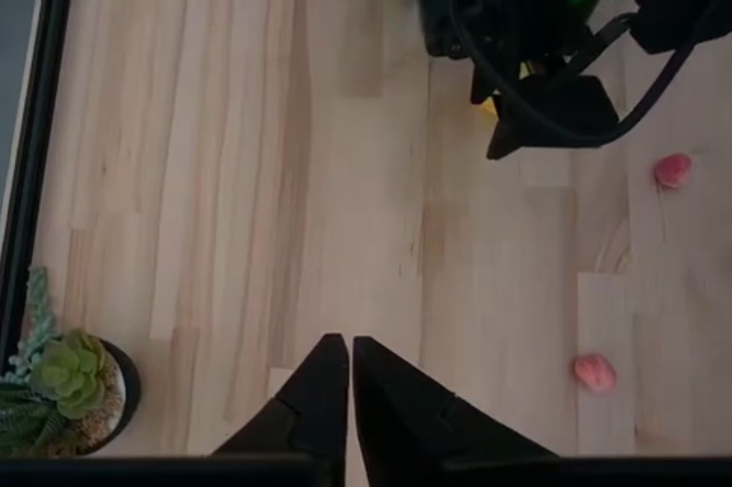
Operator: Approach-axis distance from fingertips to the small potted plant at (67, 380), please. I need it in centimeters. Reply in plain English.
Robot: Looking down the gripper's axis, the fingertips are behind the small potted plant at (67, 380) by 24.1 cm.
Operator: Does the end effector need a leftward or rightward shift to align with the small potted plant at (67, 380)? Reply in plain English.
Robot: For alignment with the small potted plant at (67, 380), the direction of travel is left.
